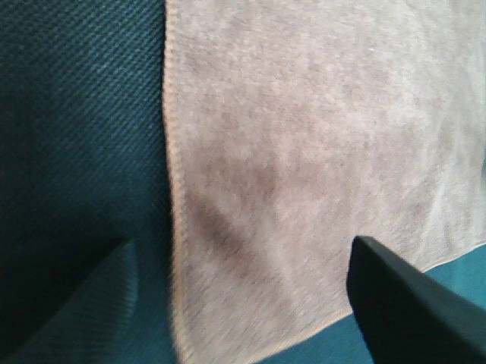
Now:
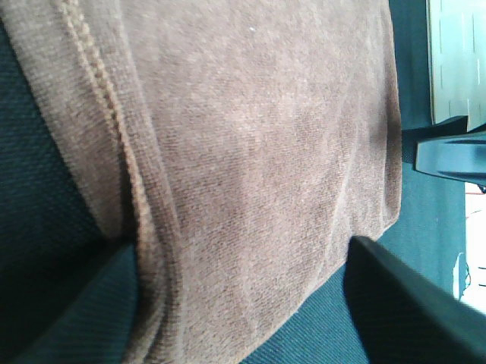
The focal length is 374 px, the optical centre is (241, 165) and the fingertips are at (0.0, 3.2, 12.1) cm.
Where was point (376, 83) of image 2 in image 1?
[472, 106]
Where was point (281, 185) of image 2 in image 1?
[386, 179]
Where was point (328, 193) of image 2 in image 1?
[426, 195]
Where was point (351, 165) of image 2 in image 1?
[448, 176]
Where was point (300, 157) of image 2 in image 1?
[403, 159]
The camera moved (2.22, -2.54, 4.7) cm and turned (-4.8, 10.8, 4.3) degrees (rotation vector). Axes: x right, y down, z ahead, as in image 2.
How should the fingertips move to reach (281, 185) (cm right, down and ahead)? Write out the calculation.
Same point in image 1: (386, 179)
Lens distortion: small
With the camera's turn undone = (386, 179) rotated by (4.8, -10.8, -4.3) degrees = (309, 140)
Shift in y = 140 - 185 = -45 px
Pixels from centre = 140 - 165 = -25 px
Depth = (focal length * move down - pixels from centre * move ahead) / shift = (374 * (-2.54) - (-25) * 4.7) / (-45) = (-949.96 - (-117.5)) / (-45) = -832.46 / (-45) = 18.5 cm
Right of the camera = (x - centre x) * depth / focal length = (281 - 241) * 18.5 / 374 = 2.0 cm
Down from the camera = (y - centre y) * depth / focal length = (185 - 165) * 18.5 / 374 = 1.0 cm
Offset = (right, down, depth) - fingertips = (2.0, 1.0, 18.5) - (0.0, 3.2, 12.1) = (2.0, -2.2, 6.4) cm
Is that point where the fingertips would close? no
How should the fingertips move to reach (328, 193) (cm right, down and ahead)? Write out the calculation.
Same point in image 1: (426, 195)
Lens distortion: small
With the camera's turn undone = (426, 195) rotated by (4.8, -10.8, -4.3) degrees = (345, 152)
Shift in y = 152 - 193 = -41 px
Pixels from centre = 152 - 165 = -13 px
Depth = (focal length * move down - pixels from centre * move ahead) / shift = (374 * (-2.54) - (-13) * 4.7) / (-41) = (-949.96 - (-61.1)) / (-41) = -888.86 / (-41) = 21.7 cm
Right of the camera = (x - centre x) * depth / focal length = (328 - 241) * 21.7 / 374 = 5.0 cm
Down from the camera = (y - centre y) * depth / focal length = (193 - 165) * 21.7 / 374 = 1.6 cm
Offset = (right, down, depth) - fingertips = (5.0, 1.6, 21.7) - (0.0, 3.2, 12.1) = (5.0, -1.6, 9.6) cm
Is that point where the fingertips would close? no
